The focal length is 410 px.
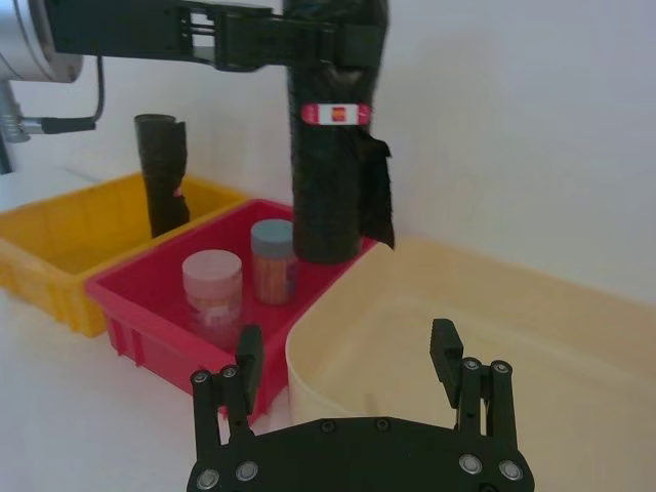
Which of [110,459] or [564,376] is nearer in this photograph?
[110,459]

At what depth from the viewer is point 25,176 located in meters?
0.702

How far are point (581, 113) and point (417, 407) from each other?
0.254 meters

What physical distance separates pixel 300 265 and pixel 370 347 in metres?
0.143

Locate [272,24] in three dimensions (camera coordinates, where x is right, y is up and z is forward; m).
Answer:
(-0.023, 0.096, 0.173)

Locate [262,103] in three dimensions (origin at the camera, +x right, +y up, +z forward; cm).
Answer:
(-7.0, 16.2, 45.6)

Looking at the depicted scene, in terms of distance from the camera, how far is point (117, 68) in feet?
1.822

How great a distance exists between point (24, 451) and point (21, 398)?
0.174ft

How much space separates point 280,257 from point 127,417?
0.185 m

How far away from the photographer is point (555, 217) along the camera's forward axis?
1.134 feet

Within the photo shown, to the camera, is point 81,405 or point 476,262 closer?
point 81,405

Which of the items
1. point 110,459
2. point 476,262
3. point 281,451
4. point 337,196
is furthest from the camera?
point 476,262

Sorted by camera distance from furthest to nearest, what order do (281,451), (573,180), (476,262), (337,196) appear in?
(476,262) > (573,180) > (337,196) > (281,451)

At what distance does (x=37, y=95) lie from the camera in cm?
67.6

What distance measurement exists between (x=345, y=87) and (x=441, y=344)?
0.416ft

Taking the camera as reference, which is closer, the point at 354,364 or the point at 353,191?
the point at 353,191

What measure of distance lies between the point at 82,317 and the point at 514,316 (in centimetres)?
39.9

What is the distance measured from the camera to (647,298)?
0.337 meters

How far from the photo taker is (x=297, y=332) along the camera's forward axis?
287mm

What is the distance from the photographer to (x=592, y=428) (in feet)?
0.986

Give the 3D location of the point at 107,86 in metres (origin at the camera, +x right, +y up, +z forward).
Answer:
(-0.319, 0.234, 0.586)

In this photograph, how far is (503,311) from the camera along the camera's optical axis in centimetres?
39.3

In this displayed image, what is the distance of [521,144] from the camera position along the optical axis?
328 mm
